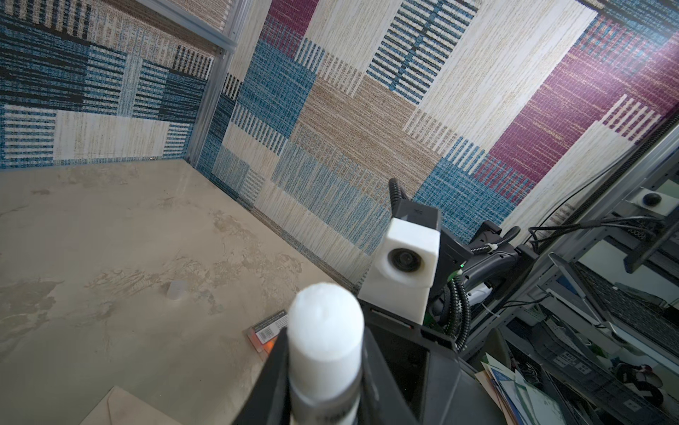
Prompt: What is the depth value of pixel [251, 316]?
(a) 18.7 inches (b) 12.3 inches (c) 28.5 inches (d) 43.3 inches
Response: (a)

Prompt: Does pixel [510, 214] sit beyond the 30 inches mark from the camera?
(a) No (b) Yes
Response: (a)

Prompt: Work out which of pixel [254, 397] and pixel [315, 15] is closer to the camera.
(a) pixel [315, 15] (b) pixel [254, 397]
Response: (b)

